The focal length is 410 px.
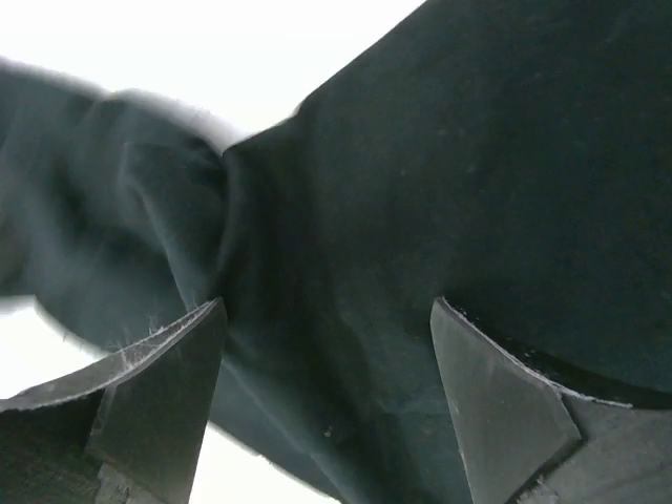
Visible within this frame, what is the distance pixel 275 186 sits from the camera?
0.544ft

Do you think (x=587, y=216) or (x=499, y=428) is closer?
(x=499, y=428)

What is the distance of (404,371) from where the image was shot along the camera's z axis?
0.521 feet

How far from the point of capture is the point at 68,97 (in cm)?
24.1

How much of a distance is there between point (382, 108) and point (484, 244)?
5.7 cm

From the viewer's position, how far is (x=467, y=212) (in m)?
0.132

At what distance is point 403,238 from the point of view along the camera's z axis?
145mm

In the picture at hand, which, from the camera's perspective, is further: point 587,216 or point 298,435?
point 298,435

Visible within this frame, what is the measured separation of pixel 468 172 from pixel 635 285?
0.057 m

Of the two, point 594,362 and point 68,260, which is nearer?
point 594,362

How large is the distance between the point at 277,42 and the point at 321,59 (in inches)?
0.88

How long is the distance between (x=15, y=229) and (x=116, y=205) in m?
0.123

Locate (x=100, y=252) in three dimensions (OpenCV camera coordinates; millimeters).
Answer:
(-132, 0, 231)

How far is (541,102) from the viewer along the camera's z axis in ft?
0.378

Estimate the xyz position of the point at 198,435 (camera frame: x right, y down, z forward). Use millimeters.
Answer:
(-40, 53, 120)

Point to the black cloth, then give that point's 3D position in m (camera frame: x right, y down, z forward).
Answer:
[473, 158], at (0.043, -0.030, 0.127)

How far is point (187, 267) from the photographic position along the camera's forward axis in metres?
0.160

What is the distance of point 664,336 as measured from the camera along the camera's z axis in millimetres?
116
